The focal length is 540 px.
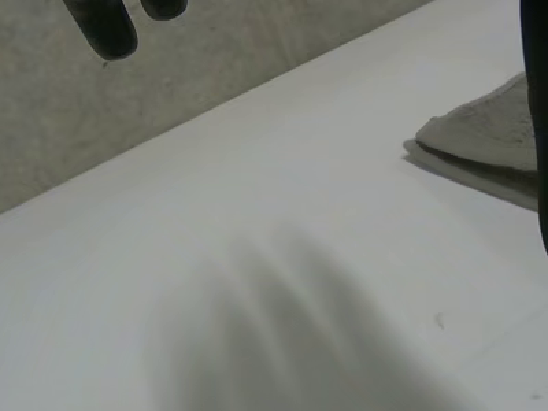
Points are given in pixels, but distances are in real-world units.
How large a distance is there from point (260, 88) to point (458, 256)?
0.44 m

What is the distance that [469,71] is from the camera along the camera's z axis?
0.49 meters

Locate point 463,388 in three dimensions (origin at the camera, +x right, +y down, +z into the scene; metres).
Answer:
(0.085, 0.082, 0.236)

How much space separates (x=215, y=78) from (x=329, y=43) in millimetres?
160

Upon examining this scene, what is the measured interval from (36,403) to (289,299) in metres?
0.16

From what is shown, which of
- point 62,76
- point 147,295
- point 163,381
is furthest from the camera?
point 62,76

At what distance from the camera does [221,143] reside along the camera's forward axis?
22.52 inches

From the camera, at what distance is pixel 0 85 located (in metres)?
0.60

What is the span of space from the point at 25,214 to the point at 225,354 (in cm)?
39.1

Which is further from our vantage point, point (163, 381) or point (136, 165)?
point (136, 165)

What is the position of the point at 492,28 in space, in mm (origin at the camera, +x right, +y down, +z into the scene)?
(241, -197, 566)

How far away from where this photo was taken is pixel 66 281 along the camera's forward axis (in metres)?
0.44

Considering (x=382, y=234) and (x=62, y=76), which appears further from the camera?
(x=62, y=76)

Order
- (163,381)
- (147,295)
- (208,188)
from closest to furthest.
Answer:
(163,381), (147,295), (208,188)

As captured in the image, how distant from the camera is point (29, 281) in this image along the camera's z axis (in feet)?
1.52

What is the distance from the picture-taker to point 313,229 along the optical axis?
0.38 meters

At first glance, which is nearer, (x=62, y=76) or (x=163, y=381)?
(x=163, y=381)

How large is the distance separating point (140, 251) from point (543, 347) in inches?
12.20

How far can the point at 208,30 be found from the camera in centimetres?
65.2

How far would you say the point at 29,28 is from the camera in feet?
1.94

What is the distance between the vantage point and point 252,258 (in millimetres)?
374

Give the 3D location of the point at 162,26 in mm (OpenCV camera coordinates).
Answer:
(-129, -208, 633)

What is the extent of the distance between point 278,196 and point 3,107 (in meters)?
0.36
